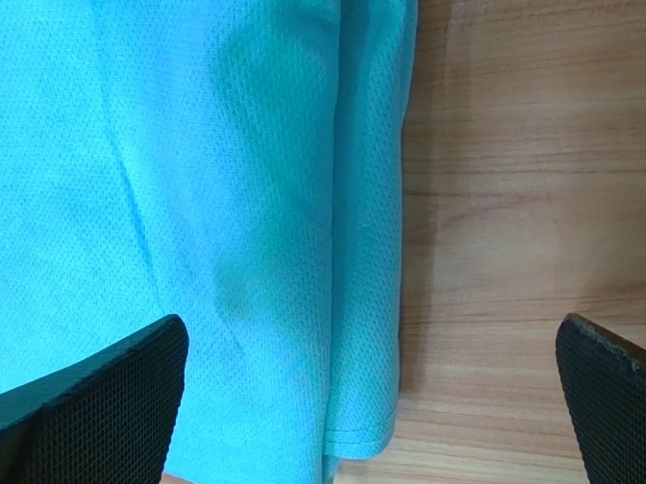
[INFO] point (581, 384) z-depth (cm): 13
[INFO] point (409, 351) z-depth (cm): 18
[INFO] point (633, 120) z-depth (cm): 12
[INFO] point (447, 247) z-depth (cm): 16
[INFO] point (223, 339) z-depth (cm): 16
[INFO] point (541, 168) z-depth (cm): 14
